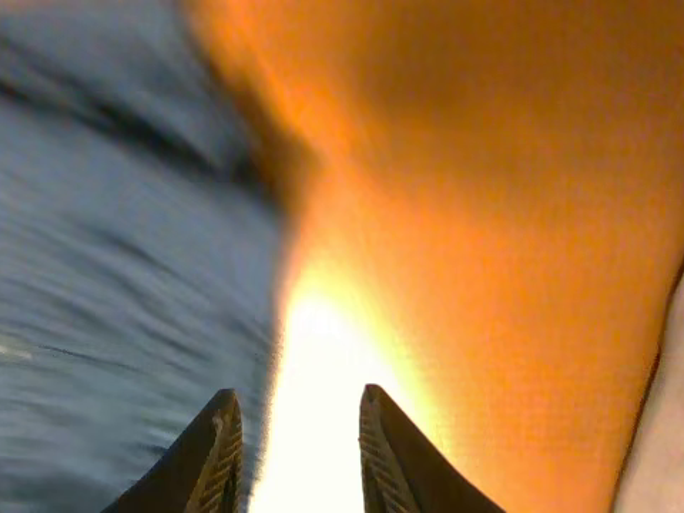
Judging from the image, how far is pixel (211,128) from pixel (663,358)? [millimeters] Reply in plain English.
Answer:
distance from pixel (211,128) to pixel (663,358) is roughly 210 mm
Not the pixel distance, the real one: how far is pixel (247,91) from pixel (307,307)? [millimeters] Reply in plain English.
Answer:
The distance from pixel (247,91) to pixel (307,307) is 94 mm.
Distance of pixel (307,307) from the lens? [millimeters] Reply in plain English.
Answer:
Pixel (307,307) is at a depth of 202 mm.
I'd like the distance from the camera to pixel (247,91). [millimeters] Reply in plain English.
Answer:
Measured from the camera, pixel (247,91) is 188 mm away.
More than 80 mm between the camera and pixel (483,221)?
Answer:
Yes
Camera distance of pixel (211,128)? [millimeters] Reply in plain English.
Answer:
The distance between the lens and pixel (211,128) is 190 mm.
What's the camera's distance to pixel (626,352)? [millimeters] Reply in plain English.
Answer:
The camera sees pixel (626,352) at a depth of 205 mm.
